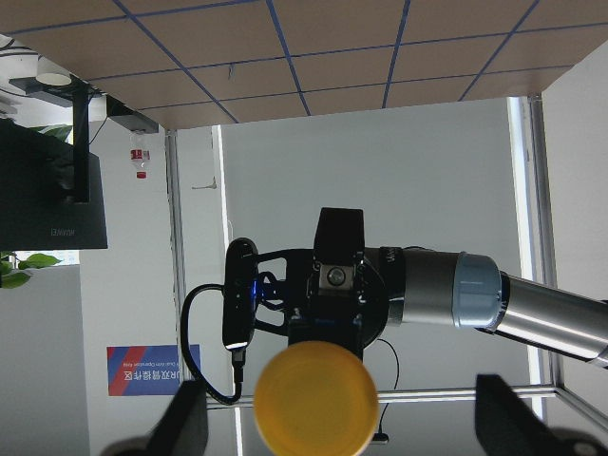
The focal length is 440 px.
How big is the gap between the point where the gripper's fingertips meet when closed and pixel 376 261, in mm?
280

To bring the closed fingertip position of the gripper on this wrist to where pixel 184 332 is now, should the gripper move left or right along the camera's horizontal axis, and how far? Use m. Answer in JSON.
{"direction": "left", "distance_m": 0.124}

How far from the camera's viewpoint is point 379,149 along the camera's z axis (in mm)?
2460

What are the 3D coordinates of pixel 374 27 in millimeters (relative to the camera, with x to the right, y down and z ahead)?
(134, -393, 863)

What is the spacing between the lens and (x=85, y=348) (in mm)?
2634

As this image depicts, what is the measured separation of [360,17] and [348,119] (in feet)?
5.529

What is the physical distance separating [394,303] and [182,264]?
3.695ft

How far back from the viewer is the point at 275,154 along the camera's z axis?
253.9 cm

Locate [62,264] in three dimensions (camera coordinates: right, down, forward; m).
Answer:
(-1.508, 0.226, 2.731)

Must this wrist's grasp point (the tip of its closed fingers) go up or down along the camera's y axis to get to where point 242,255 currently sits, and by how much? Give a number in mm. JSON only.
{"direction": "up", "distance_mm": 36}

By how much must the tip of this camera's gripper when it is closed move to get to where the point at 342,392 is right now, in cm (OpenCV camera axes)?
(0.0, -0.3, -1.2)

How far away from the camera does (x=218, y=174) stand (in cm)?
256.7

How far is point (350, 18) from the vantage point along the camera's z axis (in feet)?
2.695

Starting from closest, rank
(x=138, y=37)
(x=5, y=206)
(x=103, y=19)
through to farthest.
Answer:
(x=103, y=19)
(x=138, y=37)
(x=5, y=206)

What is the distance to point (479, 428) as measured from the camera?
0.143 meters

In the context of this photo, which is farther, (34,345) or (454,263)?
(34,345)

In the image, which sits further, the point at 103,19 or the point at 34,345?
the point at 34,345

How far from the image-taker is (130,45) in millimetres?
861

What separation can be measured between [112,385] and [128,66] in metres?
2.226

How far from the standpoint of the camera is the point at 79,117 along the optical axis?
3.961 ft

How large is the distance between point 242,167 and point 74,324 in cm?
142.0

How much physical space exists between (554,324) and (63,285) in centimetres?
286.8

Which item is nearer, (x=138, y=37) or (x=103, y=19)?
(x=103, y=19)

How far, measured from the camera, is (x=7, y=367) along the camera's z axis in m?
2.766

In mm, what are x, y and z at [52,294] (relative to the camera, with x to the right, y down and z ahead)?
(-1570, 415, 2734)

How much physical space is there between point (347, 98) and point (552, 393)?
107.9 cm

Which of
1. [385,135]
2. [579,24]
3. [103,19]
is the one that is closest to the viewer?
[103,19]
